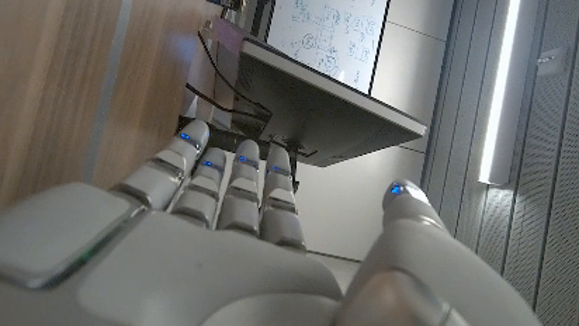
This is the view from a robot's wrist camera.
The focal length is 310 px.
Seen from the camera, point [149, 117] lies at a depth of 37 cm.
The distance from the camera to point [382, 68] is 246 cm.
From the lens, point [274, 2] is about 201 cm away.
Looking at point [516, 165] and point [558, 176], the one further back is point [516, 165].
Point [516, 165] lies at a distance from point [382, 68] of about 119 cm.
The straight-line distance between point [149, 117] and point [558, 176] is 179 cm.
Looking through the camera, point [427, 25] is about 252 cm away.
